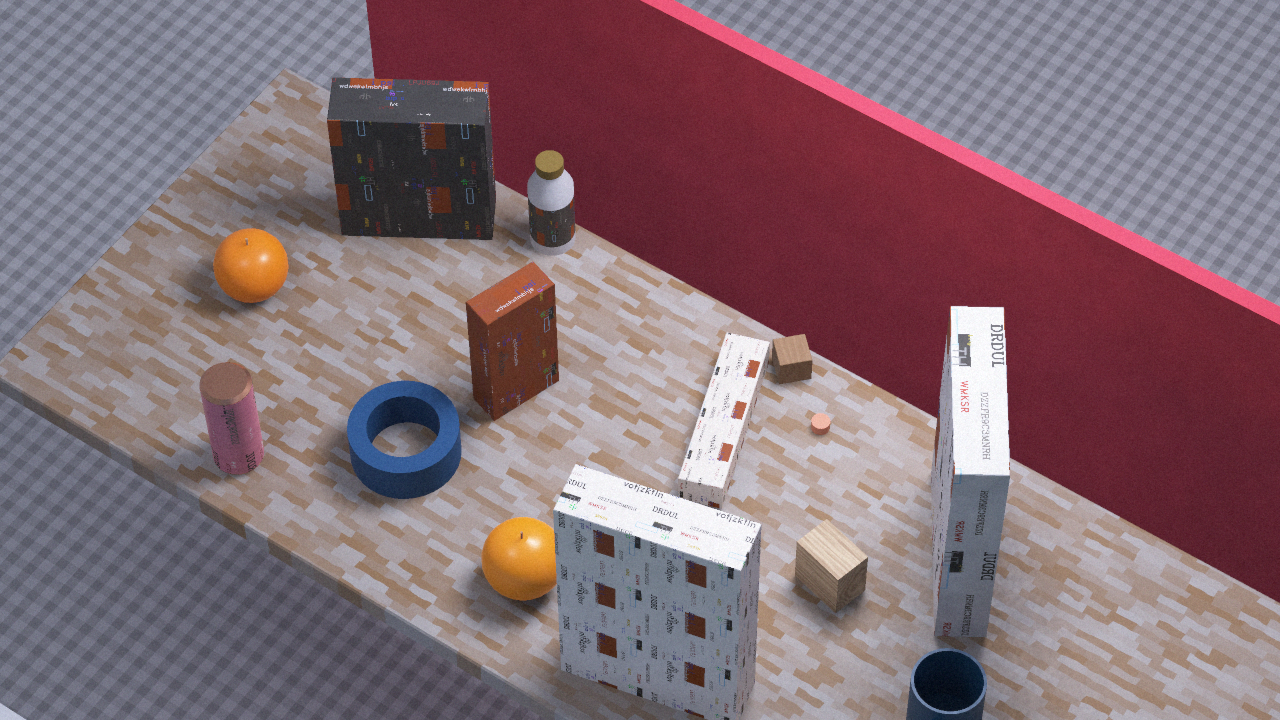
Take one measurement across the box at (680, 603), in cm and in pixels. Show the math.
True size ≈ 20.1 cm
Edges: (556, 564), (756, 628)
Apparent size = √((756 - 556)² + (628 - 564)²) = 210 px
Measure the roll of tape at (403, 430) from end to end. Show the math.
True size ≈ 12.6 cm
Edges: (399, 381), (409, 498)
Apparent size = √((409 - 399)² + (498 - 381)²) = 117 px
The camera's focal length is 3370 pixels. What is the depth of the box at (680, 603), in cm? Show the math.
Depth = focal length · true size / apparent size = 3370 · 20.1 / 210 = 322.6 cm
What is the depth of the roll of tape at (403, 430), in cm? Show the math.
Depth = focal length · true size / apparent size = 3370 · 12.6 / 117 = 362.9 cm
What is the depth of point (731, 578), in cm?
308.9
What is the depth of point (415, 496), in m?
3.469
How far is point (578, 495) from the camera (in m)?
3.122
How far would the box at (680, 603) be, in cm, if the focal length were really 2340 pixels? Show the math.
Depth = focal length · true size / apparent size = 2340 · 20.1 / 210 = 224.0 cm
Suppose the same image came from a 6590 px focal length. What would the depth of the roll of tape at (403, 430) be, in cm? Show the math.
Depth = focal length · true size / apparent size = 6590 · 12.6 / 117 = 709.7 cm
